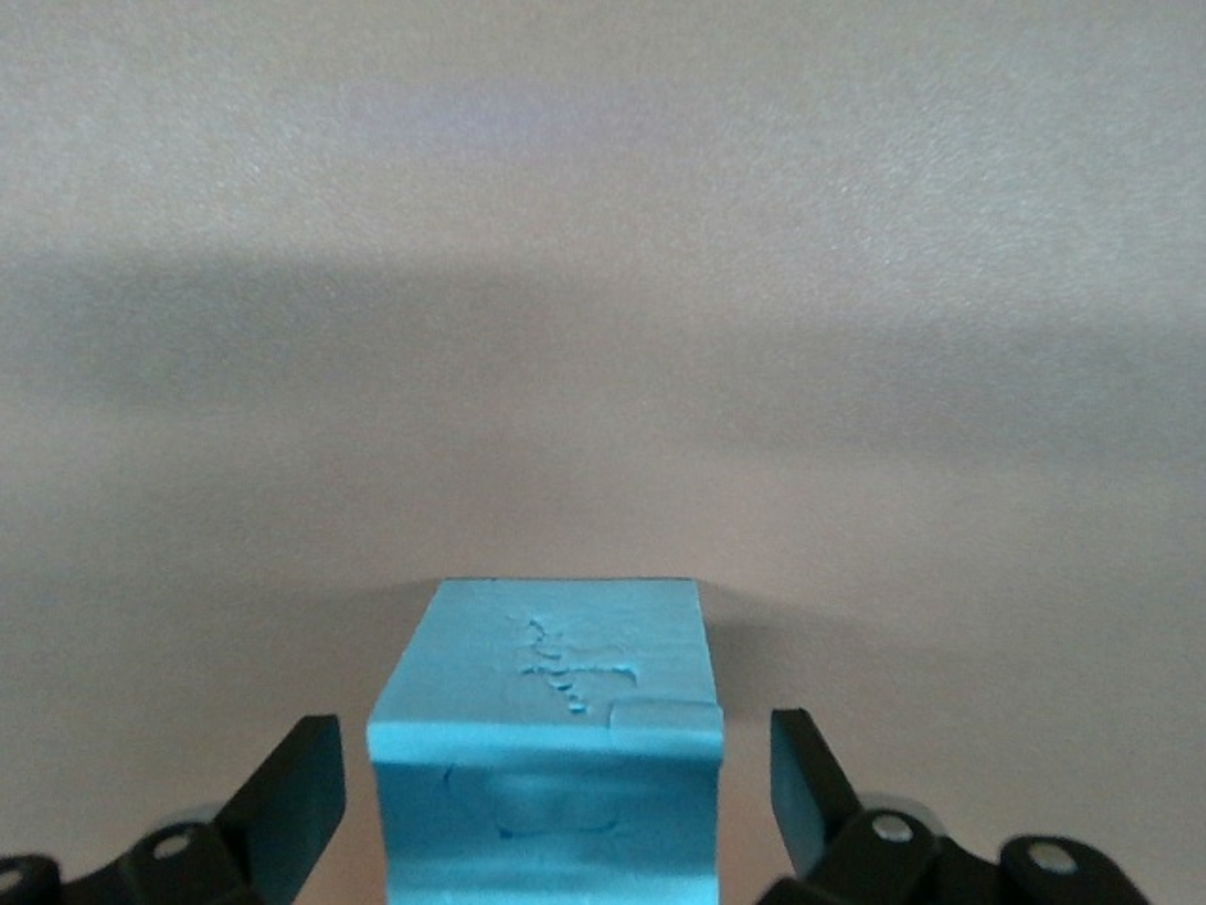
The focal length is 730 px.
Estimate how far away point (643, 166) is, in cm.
15.2
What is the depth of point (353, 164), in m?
0.153
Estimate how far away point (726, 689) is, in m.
0.182
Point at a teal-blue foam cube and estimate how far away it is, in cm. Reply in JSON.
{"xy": [547, 726], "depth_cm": 12.1}
